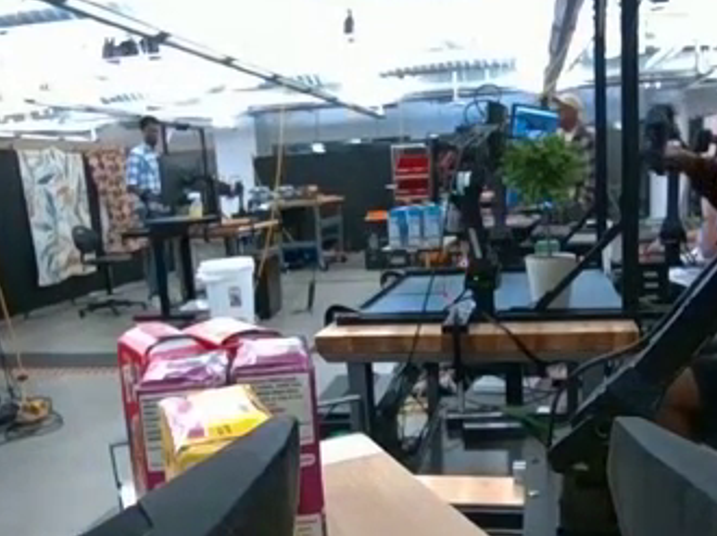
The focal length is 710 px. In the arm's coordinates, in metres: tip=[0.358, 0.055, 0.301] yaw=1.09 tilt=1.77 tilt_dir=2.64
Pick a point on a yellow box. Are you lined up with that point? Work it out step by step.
Yellow box: pixel (209, 417)
Spot straight below the gripper: below the image
Error right in the image ≈ -0.087 m
Error up in the image ≈ 0.160 m
Image right, in the arm's axes = (cos(yaw), sin(yaw)) = (cos(1.09), sin(1.09)) = (0.462, 0.887)
Image up, in the arm's axes = (-sin(yaw), cos(yaw)) = (-0.887, 0.462)
Move = error right × image right + error up × image up = -0.087 × (0.462, 0.887) + 0.160 × (-0.887, 0.462) = (-0.182, -0.003) m
New position = tip + move = (0.358, 0.055) + (-0.182, -0.003) = (0.176, 0.052) m
Distance to move = √((-0.182)² + (-0.003)²) = 0.182 m
Lined up (within 0.02 m)? 0.182 ≥ 0.02, so no
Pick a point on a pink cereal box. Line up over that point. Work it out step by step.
Pink cereal box: pixel (272, 365)
Spot straight below the gripper: below the image
Error right in the image ≈ -0.078 m
Error up in the image ≈ 0.246 m
Image right, in the arm's axes = (cos(yaw), sin(yaw)) = (cos(1.09), sin(1.09)) = (0.462, 0.887)
Image up, in the arm's axes = (-sin(yaw), cos(yaw)) = (-0.887, 0.462)
Move = error right × image right + error up × image up = -0.078 × (0.462, 0.887) + 0.246 × (-0.887, 0.462) = (-0.254, 0.044) m
New position = tip + move = (0.358, 0.055) + (-0.254, 0.044) = (0.104, 0.099) m
Distance to move = √((-0.254)² + 0.044²) = 0.258 m
Already lined up (within 0.02 m)? 0.258 ≥ 0.02, so no
